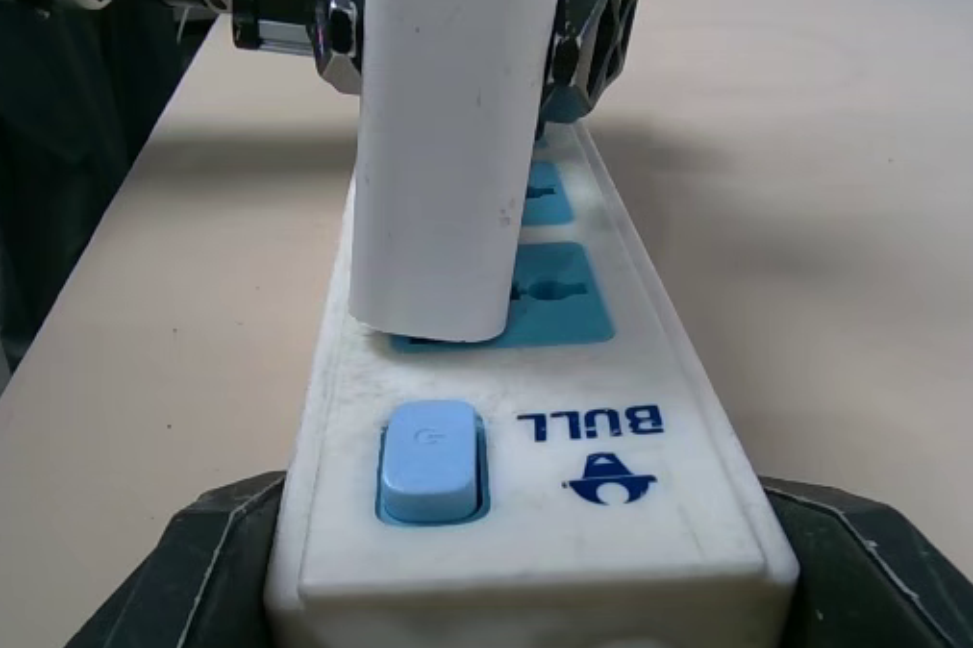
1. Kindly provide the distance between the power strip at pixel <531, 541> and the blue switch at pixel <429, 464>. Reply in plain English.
The distance of the power strip at pixel <531, 541> from the blue switch at pixel <429, 464> is about 13 mm.
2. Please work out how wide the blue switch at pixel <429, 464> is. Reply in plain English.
The blue switch at pixel <429, 464> is roughly 10 mm across.
